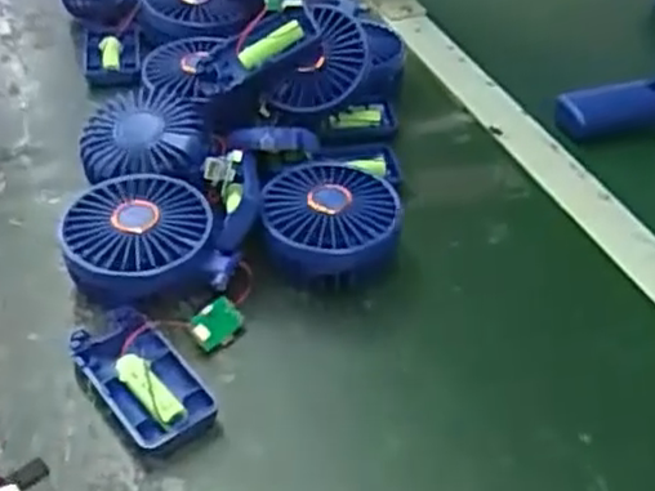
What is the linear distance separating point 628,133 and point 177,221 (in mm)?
375

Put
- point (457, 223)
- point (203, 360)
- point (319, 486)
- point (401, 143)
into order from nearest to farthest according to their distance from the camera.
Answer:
point (319, 486)
point (203, 360)
point (457, 223)
point (401, 143)

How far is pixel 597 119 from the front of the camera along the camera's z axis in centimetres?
66.0

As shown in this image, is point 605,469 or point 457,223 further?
point 457,223

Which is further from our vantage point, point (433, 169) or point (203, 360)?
point (433, 169)

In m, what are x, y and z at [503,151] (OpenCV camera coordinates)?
(0.132, -0.071, 0.620)

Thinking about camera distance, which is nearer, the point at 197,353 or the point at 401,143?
the point at 197,353

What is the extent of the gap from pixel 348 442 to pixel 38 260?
0.780ft

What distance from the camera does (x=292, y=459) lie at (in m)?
0.425

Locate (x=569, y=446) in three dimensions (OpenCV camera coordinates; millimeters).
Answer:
(126, 105, 438)

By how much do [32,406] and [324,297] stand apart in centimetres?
17.3

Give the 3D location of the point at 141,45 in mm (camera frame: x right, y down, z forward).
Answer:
(-167, -180, 748)

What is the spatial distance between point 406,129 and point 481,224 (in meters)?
0.120

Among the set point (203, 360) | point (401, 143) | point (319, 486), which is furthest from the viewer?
point (401, 143)

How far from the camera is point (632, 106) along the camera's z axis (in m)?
0.656

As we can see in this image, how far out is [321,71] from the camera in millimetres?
601

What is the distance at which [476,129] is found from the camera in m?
0.645

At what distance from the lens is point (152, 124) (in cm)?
55.8

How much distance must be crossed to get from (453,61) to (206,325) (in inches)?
14.47

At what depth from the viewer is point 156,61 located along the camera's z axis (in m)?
0.638

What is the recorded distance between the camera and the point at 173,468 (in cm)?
42.6

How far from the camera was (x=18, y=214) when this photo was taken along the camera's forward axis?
0.558 m

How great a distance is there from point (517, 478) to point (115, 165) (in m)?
0.320
